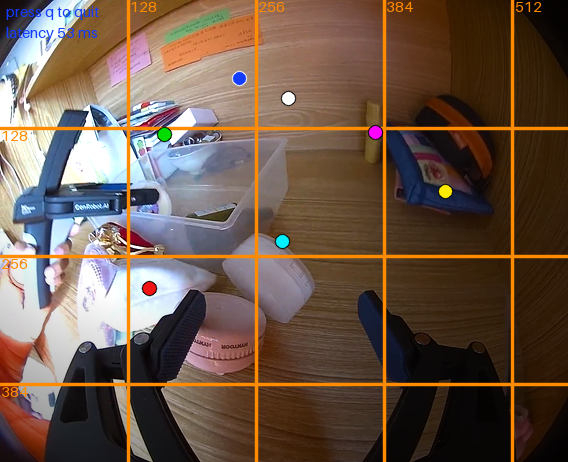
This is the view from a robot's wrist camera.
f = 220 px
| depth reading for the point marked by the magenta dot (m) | 0.280 |
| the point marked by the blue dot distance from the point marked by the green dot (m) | 0.170 |
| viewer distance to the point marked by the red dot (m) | 0.146 |
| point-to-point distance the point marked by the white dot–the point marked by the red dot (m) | 0.346 |
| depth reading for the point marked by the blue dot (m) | 0.307 |
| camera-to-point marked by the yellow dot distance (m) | 0.179 |
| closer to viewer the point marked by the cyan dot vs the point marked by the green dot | point marked by the cyan dot |
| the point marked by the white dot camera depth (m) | 0.321 |
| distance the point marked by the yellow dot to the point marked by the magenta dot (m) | 0.152 |
